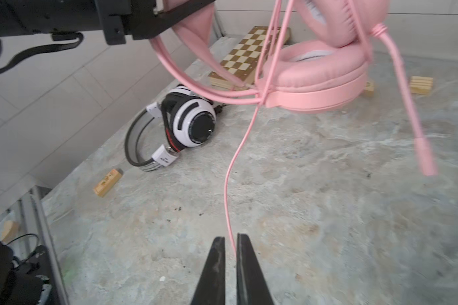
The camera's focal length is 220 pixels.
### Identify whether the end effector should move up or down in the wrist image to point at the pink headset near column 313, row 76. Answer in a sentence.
To point straight at the pink headset near column 313, row 76, the robot's hand shifts in its camera picture up.

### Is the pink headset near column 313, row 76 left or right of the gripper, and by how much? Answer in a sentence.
Centering the tool tip on the pink headset near column 313, row 76 calls for a sideways translation of 7.4 cm to the right.

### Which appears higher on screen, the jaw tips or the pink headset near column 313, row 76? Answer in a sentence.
In the picture, the pink headset near column 313, row 76 appears higher than the jaw tips.

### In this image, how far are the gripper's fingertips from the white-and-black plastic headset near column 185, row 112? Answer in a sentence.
The straight-line distance between the gripper tips and the white-and-black plastic headset near column 185, row 112 is 36.2 cm.

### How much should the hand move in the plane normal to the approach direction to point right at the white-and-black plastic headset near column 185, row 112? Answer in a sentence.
The alignment correction needed for the white-and-black plastic headset near column 185, row 112 in the gripper frame is 8.3 cm to the left and 9.6 cm down.

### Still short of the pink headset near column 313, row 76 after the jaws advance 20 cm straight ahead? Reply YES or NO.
NO

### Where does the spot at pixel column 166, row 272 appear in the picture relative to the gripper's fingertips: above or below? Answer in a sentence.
In the picture, the spot at pixel column 166, row 272 is below the gripper's fingertips.

